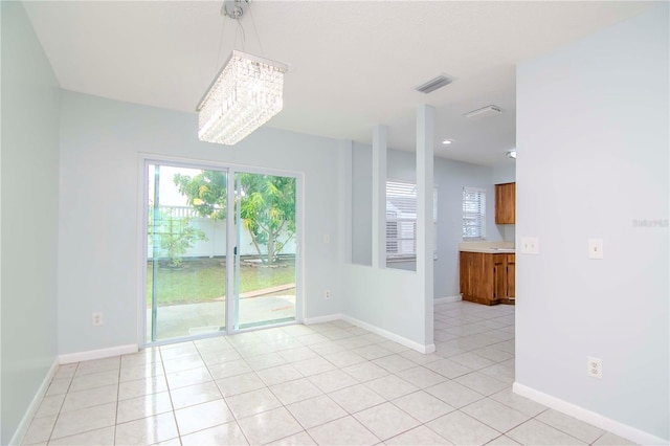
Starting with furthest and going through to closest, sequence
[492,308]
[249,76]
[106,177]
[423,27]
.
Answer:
[492,308], [106,177], [423,27], [249,76]

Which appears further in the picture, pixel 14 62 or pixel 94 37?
pixel 94 37

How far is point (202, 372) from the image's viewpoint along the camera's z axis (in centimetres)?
296

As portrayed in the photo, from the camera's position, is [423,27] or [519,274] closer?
[423,27]

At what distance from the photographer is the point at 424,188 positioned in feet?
11.4

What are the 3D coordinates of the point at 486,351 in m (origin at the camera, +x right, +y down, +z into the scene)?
(1.58, 1.34, 3.51)

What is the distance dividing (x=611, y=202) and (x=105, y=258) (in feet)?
13.8

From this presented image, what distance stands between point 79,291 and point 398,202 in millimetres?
4325

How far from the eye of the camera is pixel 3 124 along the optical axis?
177 centimetres

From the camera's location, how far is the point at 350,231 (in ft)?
15.5

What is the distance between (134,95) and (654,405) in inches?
182

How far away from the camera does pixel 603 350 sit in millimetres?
2119

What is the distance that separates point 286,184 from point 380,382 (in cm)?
268

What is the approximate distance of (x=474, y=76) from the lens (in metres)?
2.82

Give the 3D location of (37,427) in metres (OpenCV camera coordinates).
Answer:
(-1.89, 1.30, 2.12)

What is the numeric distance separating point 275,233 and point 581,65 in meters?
3.43

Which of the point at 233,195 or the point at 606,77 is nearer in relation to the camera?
the point at 606,77

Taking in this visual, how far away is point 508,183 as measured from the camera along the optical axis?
6.43 meters

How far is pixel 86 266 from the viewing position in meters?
3.23

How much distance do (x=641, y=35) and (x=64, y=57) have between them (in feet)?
12.8

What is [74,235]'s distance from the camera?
318cm

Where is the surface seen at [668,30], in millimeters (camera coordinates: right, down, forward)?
(1873, -1079, 1885)

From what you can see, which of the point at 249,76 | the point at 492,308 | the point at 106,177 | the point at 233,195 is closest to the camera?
the point at 249,76
